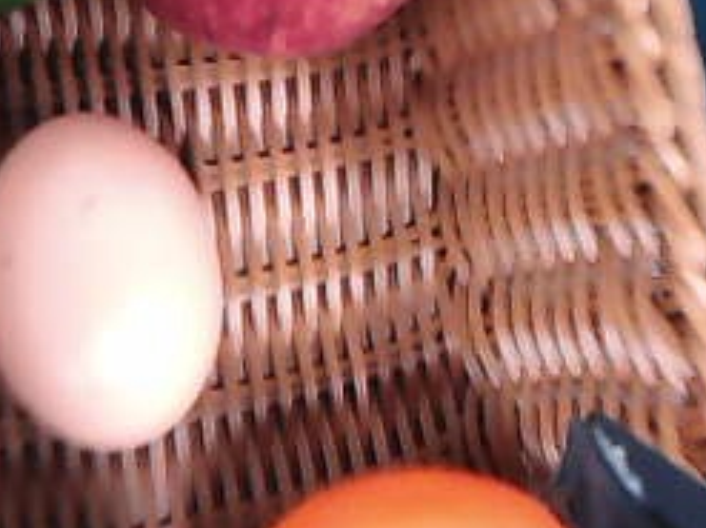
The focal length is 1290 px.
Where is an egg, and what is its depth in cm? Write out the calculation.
Position in the image: (98, 261)
Endpoints: (97, 118), (97, 449)
Size in the image = 449 - 118 = 331 px
Physical size ≈ 5.8 cm
Depth = focal length · physical size / size in the image = 1290 · 5.8 / 331 = 22.6 cm
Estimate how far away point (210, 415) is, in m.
0.257
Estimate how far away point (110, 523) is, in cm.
25.3
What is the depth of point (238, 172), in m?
0.265
